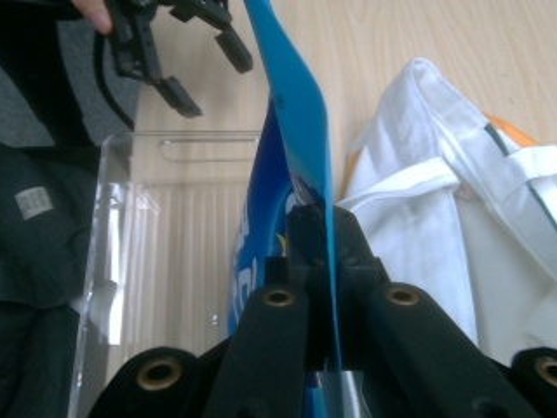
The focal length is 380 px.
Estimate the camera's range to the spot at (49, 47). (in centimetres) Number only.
43.5
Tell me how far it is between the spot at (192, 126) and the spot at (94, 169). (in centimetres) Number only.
21.4
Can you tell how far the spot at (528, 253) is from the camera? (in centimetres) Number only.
27.9
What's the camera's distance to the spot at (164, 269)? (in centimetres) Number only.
32.3
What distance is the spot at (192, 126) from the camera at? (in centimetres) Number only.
37.3
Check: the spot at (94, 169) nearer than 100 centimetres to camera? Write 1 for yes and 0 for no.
1
